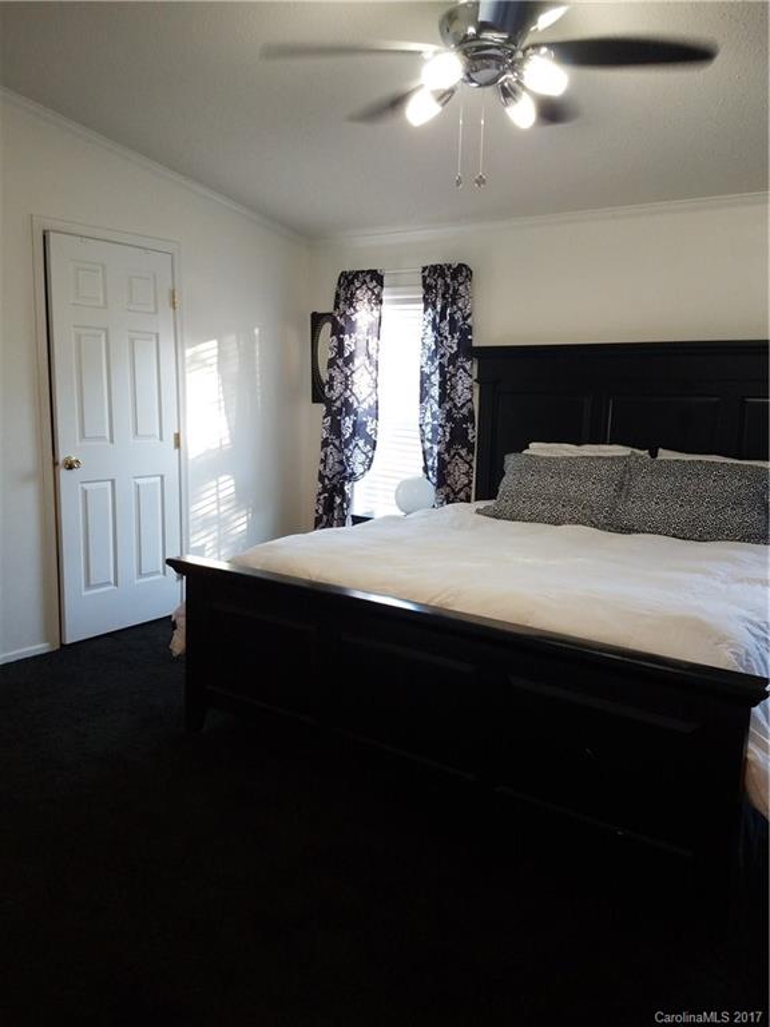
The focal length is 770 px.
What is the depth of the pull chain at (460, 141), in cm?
230.8
